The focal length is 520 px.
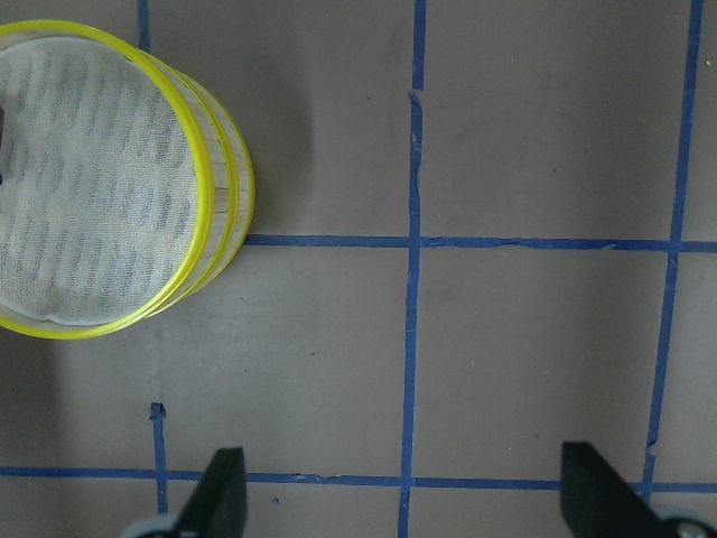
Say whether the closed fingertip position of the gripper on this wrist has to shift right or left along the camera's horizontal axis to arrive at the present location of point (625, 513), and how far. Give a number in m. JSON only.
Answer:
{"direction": "right", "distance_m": 0.045}

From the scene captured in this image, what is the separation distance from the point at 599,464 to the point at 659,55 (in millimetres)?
440

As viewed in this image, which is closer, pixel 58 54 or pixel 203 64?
pixel 58 54

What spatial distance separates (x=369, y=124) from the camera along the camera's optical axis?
0.460m

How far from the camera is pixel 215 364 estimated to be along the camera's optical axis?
0.497 meters

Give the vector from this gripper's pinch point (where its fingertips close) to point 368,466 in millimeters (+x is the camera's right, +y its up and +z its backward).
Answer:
(-5, -134, -349)

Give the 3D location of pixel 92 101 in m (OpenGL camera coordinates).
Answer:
(-0.192, 0.121, -0.371)

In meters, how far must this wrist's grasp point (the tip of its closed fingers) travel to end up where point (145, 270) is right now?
0.296

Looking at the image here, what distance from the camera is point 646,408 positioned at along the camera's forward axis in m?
0.493

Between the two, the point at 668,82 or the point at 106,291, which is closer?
the point at 106,291

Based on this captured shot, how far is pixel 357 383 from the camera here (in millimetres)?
497

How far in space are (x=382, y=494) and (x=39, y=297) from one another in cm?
35.3

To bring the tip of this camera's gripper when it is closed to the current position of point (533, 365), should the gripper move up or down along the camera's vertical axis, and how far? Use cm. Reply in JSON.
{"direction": "down", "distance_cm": 3.2}

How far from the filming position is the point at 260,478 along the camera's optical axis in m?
0.514

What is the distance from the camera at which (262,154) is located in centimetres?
46.6

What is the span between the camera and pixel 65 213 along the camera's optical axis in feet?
1.271

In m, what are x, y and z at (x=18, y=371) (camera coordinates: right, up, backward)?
(-0.331, -0.098, -0.502)

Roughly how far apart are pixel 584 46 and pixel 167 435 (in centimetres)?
52.4

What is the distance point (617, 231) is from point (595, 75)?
5.43 inches

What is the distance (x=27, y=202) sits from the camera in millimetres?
383

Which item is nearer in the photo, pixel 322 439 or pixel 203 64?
pixel 203 64

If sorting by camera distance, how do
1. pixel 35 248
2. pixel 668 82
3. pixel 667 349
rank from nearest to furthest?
pixel 35 248 < pixel 668 82 < pixel 667 349

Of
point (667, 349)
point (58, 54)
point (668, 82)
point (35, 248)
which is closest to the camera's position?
point (58, 54)

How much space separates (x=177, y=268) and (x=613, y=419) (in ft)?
1.370

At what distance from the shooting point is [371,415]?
501 mm

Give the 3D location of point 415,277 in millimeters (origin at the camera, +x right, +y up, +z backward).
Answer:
(51, -6, -480)

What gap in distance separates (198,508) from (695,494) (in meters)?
0.558
